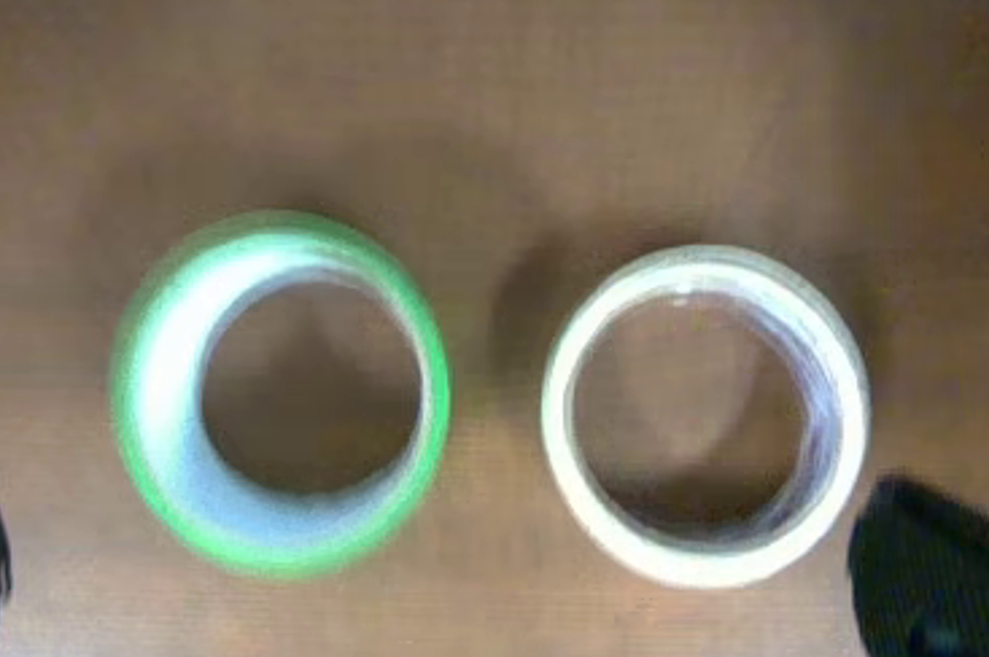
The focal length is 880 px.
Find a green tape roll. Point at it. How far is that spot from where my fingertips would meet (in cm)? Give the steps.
Where the fingertips would meet: pixel (437, 525), depth ≈ 9.5 cm
Green tape roll: pixel (276, 534), depth ≈ 23.8 cm
Forward = object depth - fingertip depth = 23.8 - 9.5 = 14.3 cm
Right of the fingertips ≈ -4.5 cm
Down from the fingertips ≈ 5.3 cm
Straight-line distance = √(forward² + right² + down²) = √(14.3² + (-4.5)² + 5.3²) = 15.9 cm
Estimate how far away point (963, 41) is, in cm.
28.5
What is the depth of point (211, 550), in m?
0.23
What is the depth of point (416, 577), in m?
0.27
